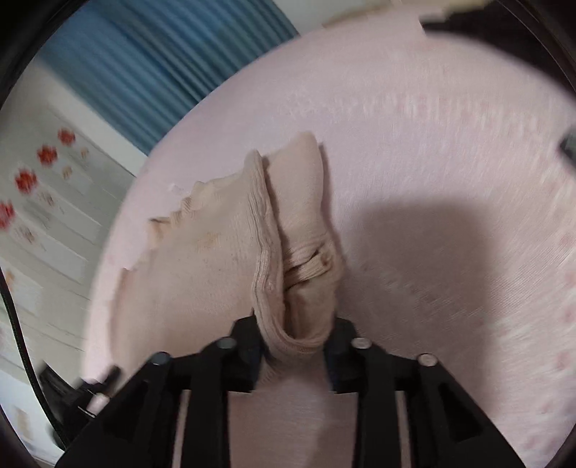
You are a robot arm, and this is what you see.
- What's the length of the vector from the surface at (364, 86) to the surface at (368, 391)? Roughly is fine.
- 34 cm.
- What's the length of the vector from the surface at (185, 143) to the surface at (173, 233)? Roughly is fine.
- 52 cm.
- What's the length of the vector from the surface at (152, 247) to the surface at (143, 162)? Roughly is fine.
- 244 cm.
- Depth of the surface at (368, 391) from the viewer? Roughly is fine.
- 5 cm.
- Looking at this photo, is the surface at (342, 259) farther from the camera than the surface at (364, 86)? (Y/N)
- N.
